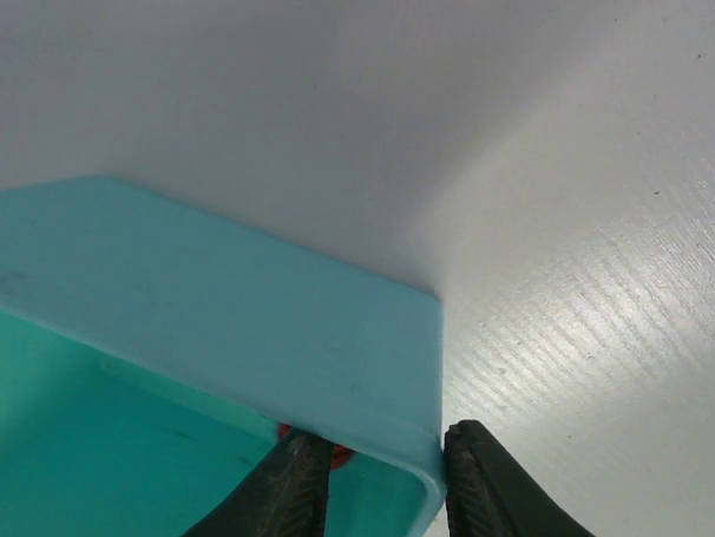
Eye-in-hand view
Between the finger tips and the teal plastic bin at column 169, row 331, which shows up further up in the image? the teal plastic bin at column 169, row 331
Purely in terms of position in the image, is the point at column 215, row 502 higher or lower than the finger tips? lower
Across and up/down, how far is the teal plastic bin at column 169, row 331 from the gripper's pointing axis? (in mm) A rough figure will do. left by 42 mm / up by 23 mm
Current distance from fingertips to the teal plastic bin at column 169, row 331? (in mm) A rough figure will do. 49 mm
